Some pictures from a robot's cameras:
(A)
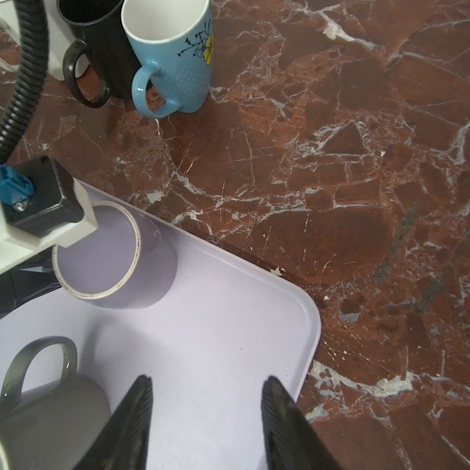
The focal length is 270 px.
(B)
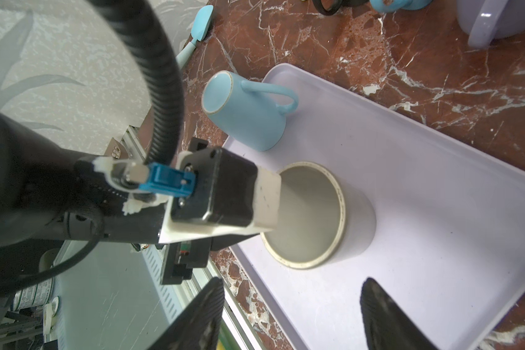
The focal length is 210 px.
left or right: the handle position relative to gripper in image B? Right
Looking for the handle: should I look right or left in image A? Left
